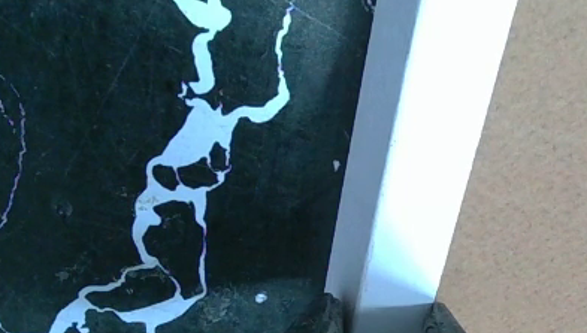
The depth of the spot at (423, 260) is 0.13 m.
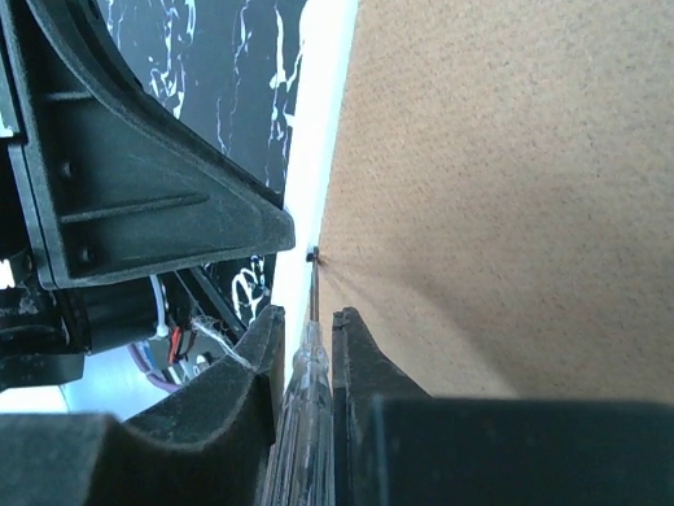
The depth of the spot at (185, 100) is 0.32 m.
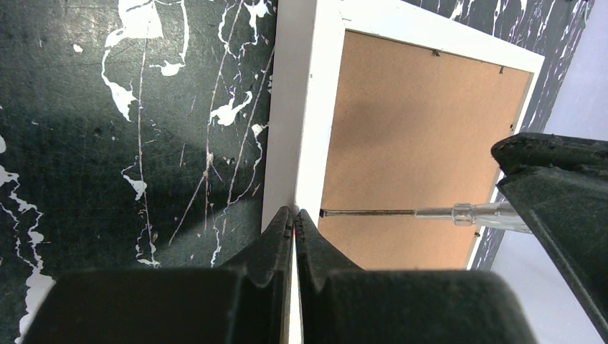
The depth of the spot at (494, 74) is 0.27 m.
